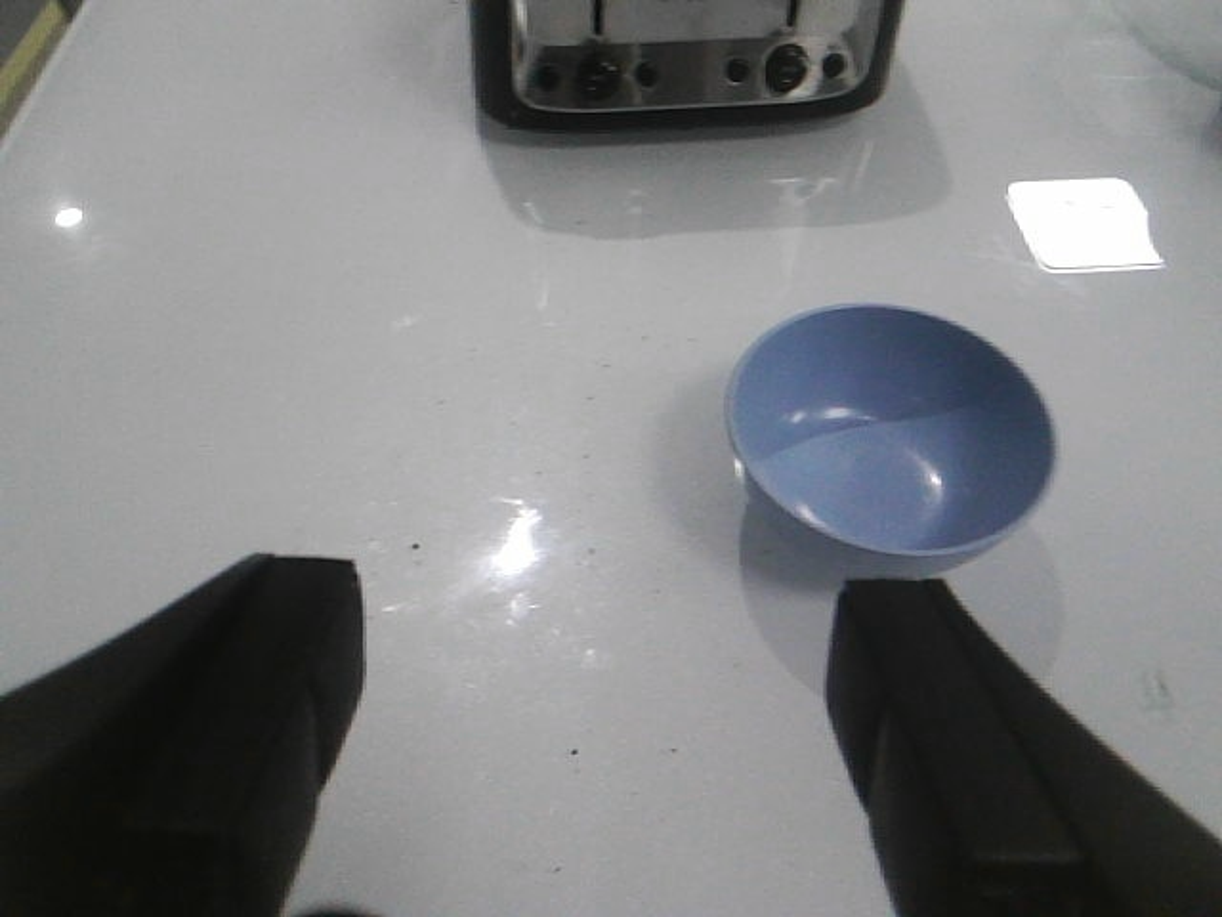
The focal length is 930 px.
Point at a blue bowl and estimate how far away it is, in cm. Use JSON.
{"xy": [884, 425], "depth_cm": 44.5}
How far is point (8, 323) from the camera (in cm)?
50.4
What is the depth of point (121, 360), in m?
0.486
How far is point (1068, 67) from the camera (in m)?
0.653
